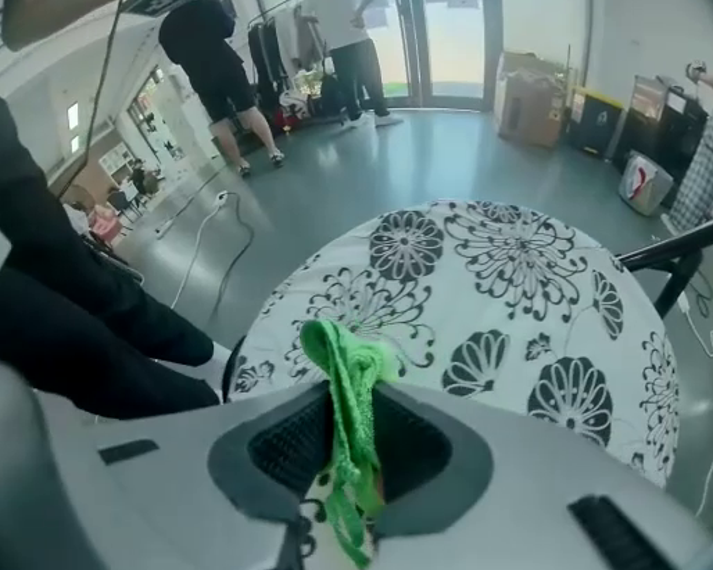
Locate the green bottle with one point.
not in the image

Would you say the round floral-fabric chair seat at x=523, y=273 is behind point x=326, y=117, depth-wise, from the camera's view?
no

